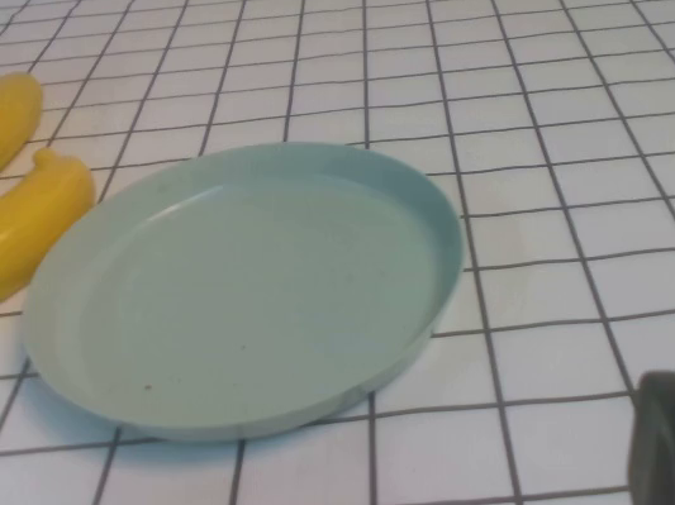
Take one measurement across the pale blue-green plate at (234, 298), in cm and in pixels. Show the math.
Real span ≈ 18.5 cm
Opposite edges: (26, 344), (461, 243)
Span in pixels = √((461 - 26)² + (344 - 243)²) = 447 px
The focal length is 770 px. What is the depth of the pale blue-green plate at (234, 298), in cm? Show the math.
Distance from the camera = focal length · real span / span in pixels = 770 · 18.5 / 447 = 31.9 cm
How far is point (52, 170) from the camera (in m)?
0.391
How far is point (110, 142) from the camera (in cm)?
47.3
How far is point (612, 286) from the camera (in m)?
0.331
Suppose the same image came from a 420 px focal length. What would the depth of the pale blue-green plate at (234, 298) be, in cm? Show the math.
Distance from the camera = focal length · real span / span in pixels = 420 · 18.5 / 447 = 17.4 cm
